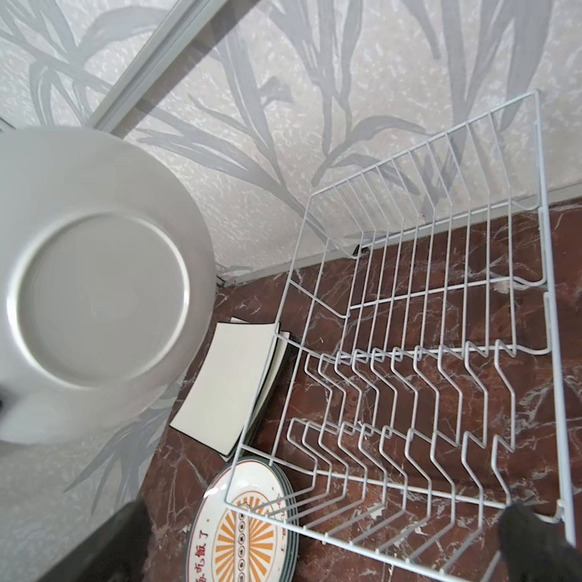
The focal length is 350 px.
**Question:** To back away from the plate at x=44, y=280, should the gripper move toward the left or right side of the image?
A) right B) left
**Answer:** A) right

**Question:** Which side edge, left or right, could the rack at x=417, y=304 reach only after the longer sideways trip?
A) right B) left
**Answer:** B) left

